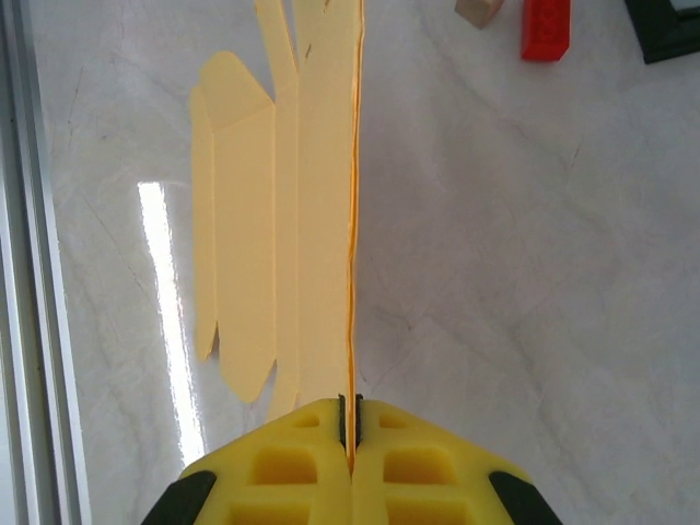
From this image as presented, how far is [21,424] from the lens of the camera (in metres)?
0.347

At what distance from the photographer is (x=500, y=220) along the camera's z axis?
351 millimetres

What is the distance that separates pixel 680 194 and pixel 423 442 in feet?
1.276

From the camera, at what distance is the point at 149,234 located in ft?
1.194

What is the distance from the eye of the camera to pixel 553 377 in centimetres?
33.4

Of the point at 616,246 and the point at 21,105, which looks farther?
the point at 21,105

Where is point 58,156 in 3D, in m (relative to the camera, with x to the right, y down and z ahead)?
(-0.254, -0.095, 0.377)

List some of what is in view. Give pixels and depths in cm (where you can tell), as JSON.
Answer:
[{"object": "small red block", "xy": [545, 26], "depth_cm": 35.0}, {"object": "raised panel", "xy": [319, 208]}, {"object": "tan cube", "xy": [478, 9]}]

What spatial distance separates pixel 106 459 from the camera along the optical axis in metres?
0.343

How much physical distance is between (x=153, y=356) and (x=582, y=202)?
1.225 feet

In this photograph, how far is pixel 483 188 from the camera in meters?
0.355

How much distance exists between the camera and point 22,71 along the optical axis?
38.8cm

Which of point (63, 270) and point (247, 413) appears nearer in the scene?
point (247, 413)

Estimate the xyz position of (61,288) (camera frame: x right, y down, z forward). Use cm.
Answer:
(-24.0, 2.1, 36.2)

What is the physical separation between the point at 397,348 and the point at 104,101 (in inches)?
13.26

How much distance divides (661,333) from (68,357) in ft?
1.572

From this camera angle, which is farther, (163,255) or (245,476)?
(163,255)

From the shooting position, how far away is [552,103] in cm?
36.1
